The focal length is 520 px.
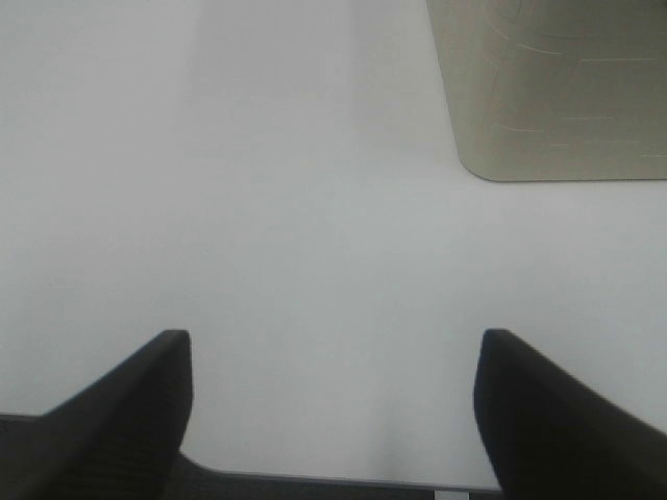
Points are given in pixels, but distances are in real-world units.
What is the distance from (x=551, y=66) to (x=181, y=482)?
32.6 cm

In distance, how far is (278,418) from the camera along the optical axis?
1.036 ft

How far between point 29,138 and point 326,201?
257 mm

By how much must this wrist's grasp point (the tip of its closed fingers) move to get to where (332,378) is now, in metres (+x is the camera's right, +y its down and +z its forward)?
(-0.001, 0.061, 0.209)

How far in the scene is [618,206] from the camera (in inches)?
16.03

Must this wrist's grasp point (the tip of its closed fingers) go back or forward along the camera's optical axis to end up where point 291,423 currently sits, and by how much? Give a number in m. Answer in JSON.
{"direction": "forward", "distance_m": 0.194}

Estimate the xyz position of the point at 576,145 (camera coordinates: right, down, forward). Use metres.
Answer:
(0.176, -0.063, 0.379)

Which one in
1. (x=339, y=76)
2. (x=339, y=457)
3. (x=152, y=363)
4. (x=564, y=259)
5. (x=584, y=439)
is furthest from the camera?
(x=339, y=76)

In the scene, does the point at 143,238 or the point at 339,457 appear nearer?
the point at 339,457

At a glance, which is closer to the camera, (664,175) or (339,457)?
(339,457)

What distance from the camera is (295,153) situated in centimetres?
43.5

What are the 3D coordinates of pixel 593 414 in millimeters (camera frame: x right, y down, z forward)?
(41, 29, 83)

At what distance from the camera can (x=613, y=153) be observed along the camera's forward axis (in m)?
0.389

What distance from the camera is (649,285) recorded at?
36.7 centimetres

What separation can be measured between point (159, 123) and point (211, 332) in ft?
0.670

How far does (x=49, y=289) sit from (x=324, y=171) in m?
0.217

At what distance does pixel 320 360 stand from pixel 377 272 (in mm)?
77

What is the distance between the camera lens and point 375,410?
318 mm

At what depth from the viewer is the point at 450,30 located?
43.8 centimetres

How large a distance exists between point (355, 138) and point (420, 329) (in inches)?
7.06

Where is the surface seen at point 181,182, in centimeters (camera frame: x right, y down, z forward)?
(-12.1, -3.9, 41.5)

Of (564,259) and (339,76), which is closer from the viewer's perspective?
(564,259)

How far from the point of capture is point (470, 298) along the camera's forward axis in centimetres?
36.1

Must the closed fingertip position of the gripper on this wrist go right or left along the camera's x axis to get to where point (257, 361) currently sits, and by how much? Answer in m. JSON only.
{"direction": "left", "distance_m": 0.049}

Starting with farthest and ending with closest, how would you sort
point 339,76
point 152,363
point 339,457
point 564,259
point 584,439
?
point 339,76 → point 564,259 → point 339,457 → point 152,363 → point 584,439

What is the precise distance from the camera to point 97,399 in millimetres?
85

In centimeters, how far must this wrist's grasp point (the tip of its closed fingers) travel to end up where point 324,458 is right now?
20.8
